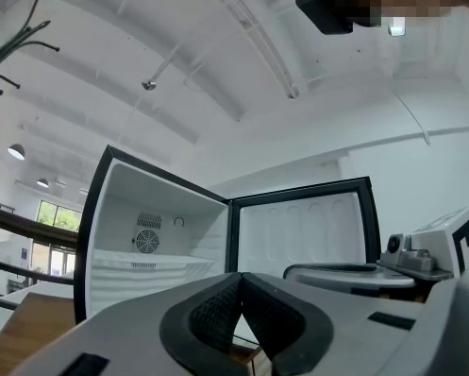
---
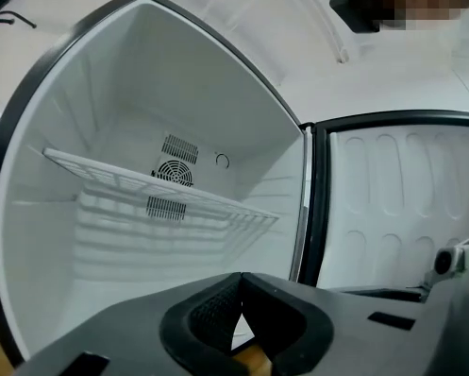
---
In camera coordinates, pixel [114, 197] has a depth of 0.269 meters.
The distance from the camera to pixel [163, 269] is 0.312 meters.
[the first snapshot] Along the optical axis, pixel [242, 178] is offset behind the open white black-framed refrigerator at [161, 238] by 2.565 meters.
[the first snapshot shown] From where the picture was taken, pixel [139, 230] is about 0.531 meters away.
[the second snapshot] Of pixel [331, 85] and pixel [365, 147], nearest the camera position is pixel [365, 147].
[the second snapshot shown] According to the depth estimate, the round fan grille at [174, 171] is 0.368 meters from the camera.
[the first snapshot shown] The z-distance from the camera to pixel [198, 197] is 0.570 meters.
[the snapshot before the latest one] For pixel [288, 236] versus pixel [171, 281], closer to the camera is pixel [288, 236].
